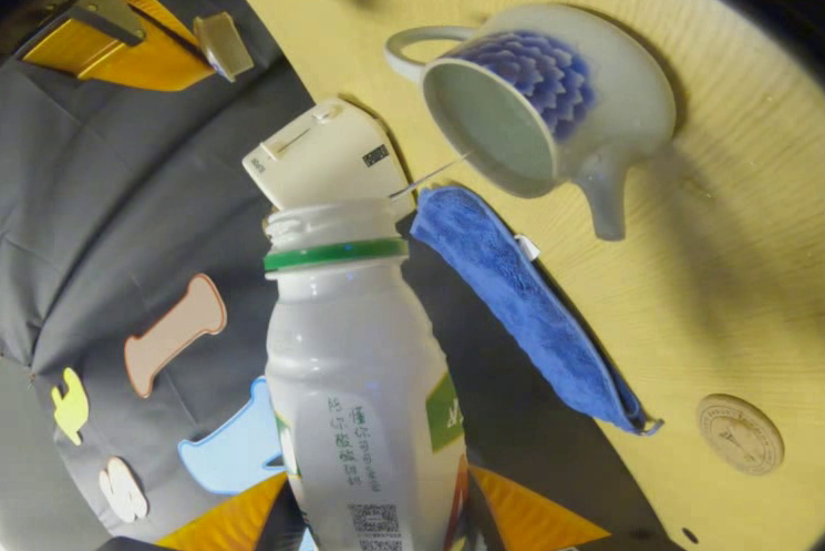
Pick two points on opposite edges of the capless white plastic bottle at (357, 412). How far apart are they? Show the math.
Physical size ≈ 4.9 cm
Edge pixels: (279, 429), (454, 392)
Apparent size = sqrt((454 - 279)^2 + (429 - 392)^2) = 179 px
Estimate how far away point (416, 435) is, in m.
0.085
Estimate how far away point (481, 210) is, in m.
0.319
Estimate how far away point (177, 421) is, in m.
0.632
